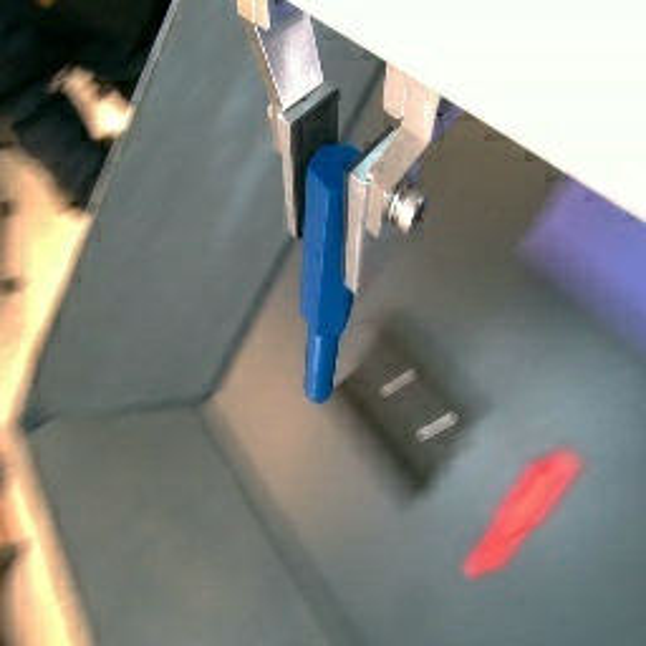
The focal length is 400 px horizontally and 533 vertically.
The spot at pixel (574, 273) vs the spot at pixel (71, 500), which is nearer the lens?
the spot at pixel (574, 273)
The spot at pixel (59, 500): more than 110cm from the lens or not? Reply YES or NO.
NO
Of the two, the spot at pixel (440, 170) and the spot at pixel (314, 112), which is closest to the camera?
the spot at pixel (314, 112)
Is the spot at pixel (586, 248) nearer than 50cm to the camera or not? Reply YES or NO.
YES
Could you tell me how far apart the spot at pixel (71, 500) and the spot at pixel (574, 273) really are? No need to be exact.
about 56cm
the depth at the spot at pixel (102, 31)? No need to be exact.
about 73cm
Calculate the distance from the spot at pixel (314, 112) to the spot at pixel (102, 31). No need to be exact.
about 81cm
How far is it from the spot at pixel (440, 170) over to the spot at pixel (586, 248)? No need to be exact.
about 16cm
